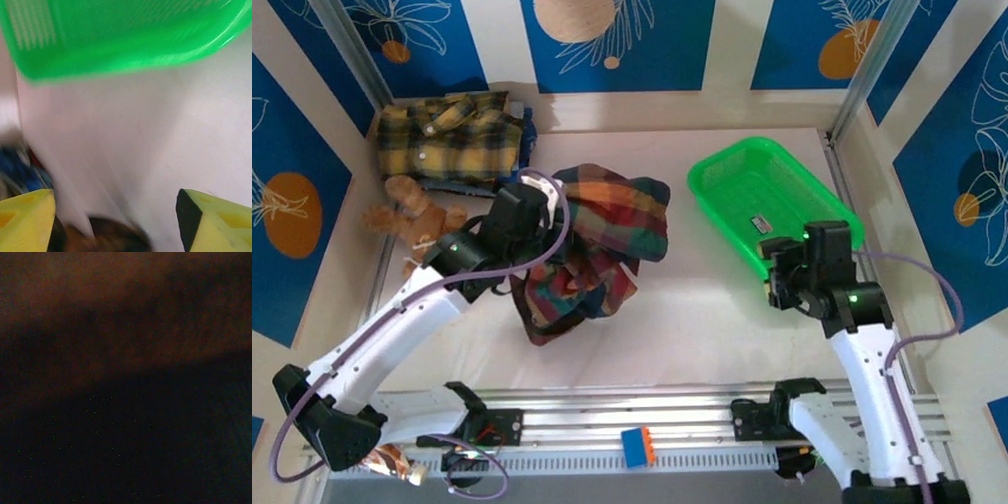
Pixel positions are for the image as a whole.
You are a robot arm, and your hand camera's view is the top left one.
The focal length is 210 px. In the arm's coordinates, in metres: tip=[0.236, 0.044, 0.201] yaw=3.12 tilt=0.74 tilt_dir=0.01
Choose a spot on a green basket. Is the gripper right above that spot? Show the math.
Green basket: pixel (120, 47)
Spot straight below the gripper: (239, 95)
Offset right in the image ≈ -0.165 m
Offset up in the image ≈ 0.035 m
Image right, in the arm's axes = (cos(yaw), sin(yaw)) = (cos(3.12), sin(3.12)) = (-1.000, 0.022)
Image up, in the arm's axes = (-sin(yaw), cos(yaw)) = (-0.022, -1.000)
Move = offset right × image right + offset up × image up = -0.165 × (-1.000, 0.022) + 0.035 × (-0.022, -1.000) = (0.164, -0.039) m
New position = tip + move = (0.236, 0.044) + (0.164, -0.039) = (0.400, 0.005) m
Length of the move = √(0.164² + (-0.039)²) = 0.169 m
Lined up (within 0.02 m)? 0.169 ≥ 0.02, so no
